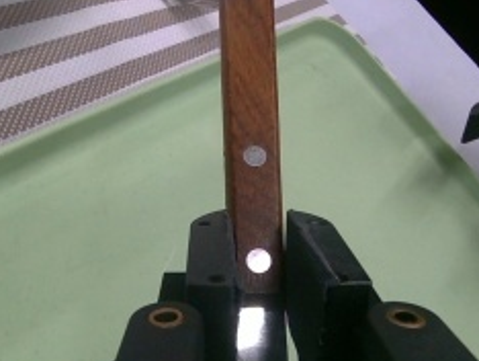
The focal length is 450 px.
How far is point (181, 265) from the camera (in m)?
0.176
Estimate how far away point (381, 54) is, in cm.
36.2
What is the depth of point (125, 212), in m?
0.174
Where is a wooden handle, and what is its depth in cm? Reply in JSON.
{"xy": [246, 23], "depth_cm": 10.3}
